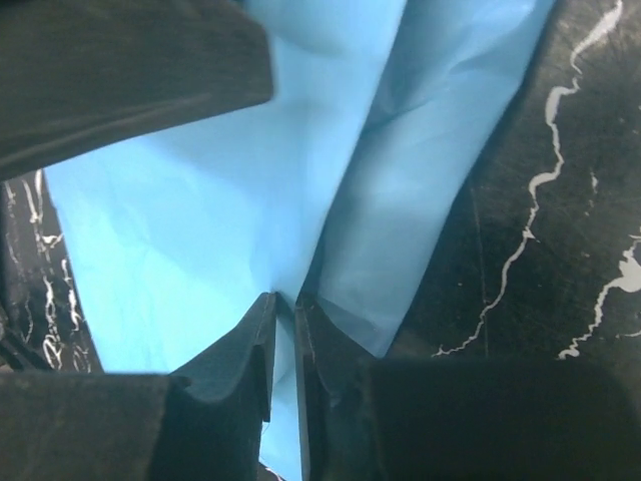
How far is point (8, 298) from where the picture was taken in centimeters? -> Maybe 36.8 centimetres.
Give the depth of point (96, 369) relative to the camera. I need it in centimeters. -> 31.1 centimetres.
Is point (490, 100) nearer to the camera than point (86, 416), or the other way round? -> The nearer one is point (86, 416).
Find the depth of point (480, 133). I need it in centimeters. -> That's 13.4 centimetres.
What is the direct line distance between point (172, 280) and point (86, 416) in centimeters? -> I get 17.6 centimetres.
